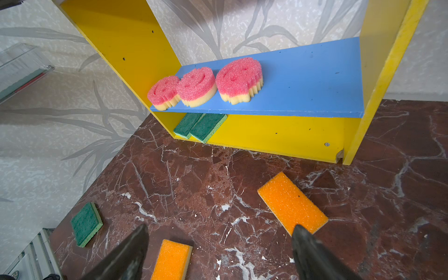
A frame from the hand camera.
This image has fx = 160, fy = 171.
After a horizontal flip of the image, would the orange-topped foam sponge at column 293, row 208 sit on the right side of the green-topped sponge at column 86, row 222?
Answer:
no
Would a robot that believes the orange-topped foam sponge at column 293, row 208 is further left than the green-topped sponge at column 86, row 222 in this view be mistaken?
Answer:
yes
Turning the picture 90 degrees clockwise into portrait, which half would hold the blue board at column 311, row 76, the bottom or top?
Answer:
bottom
If the camera's far clipping plane were pulled steadily inward, which of the green-topped sponge at column 86, row 222 or the orange-topped foam sponge at column 293, row 208 would get clipped first?
Answer:
the green-topped sponge
